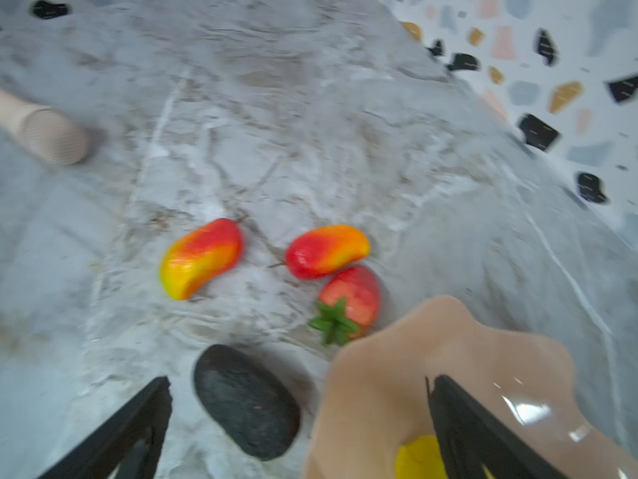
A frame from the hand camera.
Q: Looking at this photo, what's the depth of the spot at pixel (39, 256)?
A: About 23.6 centimetres
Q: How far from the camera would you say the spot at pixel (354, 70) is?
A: About 39.9 centimetres
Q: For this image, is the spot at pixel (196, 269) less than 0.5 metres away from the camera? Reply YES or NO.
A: YES
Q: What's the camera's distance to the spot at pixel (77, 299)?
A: About 23.0 centimetres
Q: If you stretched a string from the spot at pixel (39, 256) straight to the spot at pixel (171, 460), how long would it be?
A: About 21.0 centimetres
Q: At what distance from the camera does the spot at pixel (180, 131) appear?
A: About 31.0 centimetres
